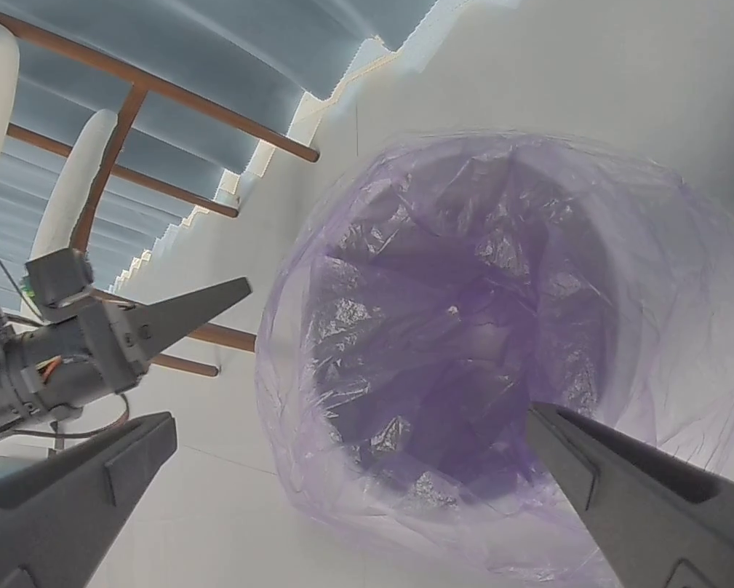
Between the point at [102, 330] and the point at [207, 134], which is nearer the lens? The point at [102, 330] is closest.
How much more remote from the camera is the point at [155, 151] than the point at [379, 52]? Something like 6.8 inches.
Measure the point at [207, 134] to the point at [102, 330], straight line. Looks like 31.3 inches.
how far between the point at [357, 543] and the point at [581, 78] That's roughly 28.0 inches.
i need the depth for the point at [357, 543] Somewhere near 20.2 inches.
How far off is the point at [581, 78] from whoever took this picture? Somewhere near 15.8 inches.
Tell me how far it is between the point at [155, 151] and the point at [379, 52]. Best guess: 24.7 inches.
